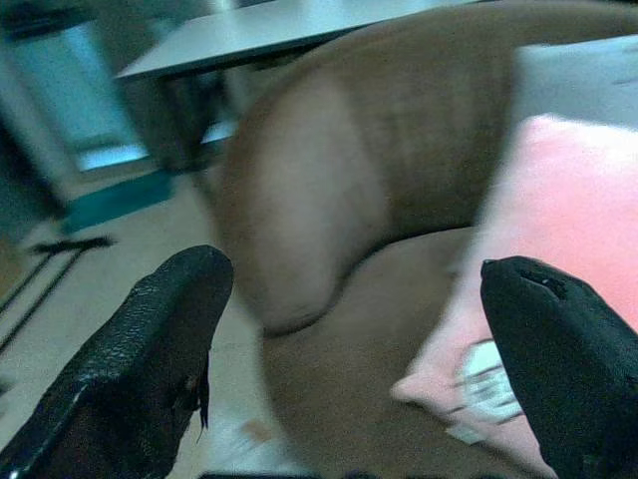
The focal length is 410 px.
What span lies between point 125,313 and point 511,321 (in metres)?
0.078

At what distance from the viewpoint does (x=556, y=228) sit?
0.405m

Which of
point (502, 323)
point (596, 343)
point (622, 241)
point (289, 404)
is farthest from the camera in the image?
point (289, 404)

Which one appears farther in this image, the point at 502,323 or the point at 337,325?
the point at 337,325

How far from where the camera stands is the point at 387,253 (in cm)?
73.9

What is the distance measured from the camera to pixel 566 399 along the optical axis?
0.072 m

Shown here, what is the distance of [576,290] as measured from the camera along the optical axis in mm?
77

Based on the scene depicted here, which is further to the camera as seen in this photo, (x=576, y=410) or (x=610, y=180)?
(x=610, y=180)

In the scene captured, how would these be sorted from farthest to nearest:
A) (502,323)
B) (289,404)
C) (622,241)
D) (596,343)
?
(289,404)
(622,241)
(502,323)
(596,343)

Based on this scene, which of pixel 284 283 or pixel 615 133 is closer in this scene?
pixel 615 133

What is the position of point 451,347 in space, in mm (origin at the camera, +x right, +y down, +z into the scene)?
(135, 114, 426)

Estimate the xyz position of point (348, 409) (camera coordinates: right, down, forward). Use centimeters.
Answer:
(3.3, 21.9, 52.2)

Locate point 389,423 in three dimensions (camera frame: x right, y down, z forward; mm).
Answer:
(82, 225, 495)

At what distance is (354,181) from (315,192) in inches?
3.31

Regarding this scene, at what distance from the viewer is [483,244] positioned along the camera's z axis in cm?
46.1

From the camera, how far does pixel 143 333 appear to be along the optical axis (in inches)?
2.52

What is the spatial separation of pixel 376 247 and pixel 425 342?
0.225 m

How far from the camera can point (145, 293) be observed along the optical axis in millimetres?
74

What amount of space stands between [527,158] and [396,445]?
0.365 metres

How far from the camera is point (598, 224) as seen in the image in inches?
15.18

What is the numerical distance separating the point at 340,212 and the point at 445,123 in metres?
0.229

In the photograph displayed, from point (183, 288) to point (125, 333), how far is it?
1.3 cm

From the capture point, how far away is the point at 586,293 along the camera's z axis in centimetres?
7.6
